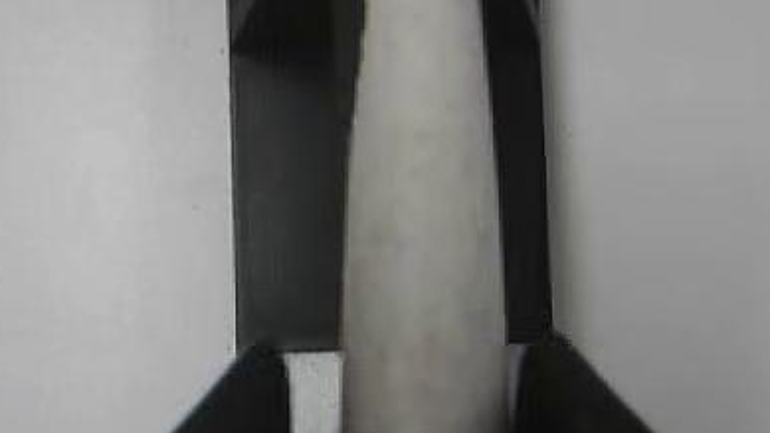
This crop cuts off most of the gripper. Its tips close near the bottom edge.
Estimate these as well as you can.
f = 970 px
[INFO] the pale knife handle @ (x=418, y=271) up/down offset (gripper frame): up: 25 millimeters
[INFO] lateral gap from the jaws to the pale knife handle @ (x=418, y=271): right: 1 millimeter
